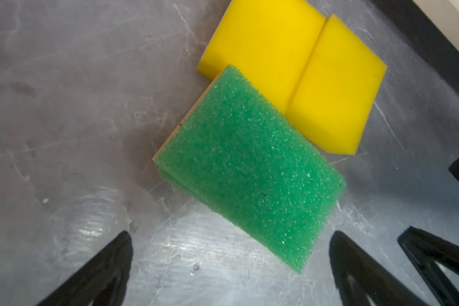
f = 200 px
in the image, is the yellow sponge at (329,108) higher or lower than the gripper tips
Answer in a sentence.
In the image, the yellow sponge at (329,108) appears higher than the gripper tips.
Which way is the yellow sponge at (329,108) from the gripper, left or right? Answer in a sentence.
In the photo, the yellow sponge at (329,108) is found to the right of the gripper.
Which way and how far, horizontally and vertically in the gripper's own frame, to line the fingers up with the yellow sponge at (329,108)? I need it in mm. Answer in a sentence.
Aligning the claw with the yellow sponge at (329,108) in the tool frame takes 78 mm to the right and 28 mm up.
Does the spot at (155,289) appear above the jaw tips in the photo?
No.
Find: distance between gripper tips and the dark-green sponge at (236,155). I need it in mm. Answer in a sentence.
Distance from the claw tips to the dark-green sponge at (236,155) is estimated at 44 mm.
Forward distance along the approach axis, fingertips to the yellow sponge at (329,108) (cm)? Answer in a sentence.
Along the tool axis, the yellow sponge at (329,108) sits beyond the tool tip by 8.7 cm.
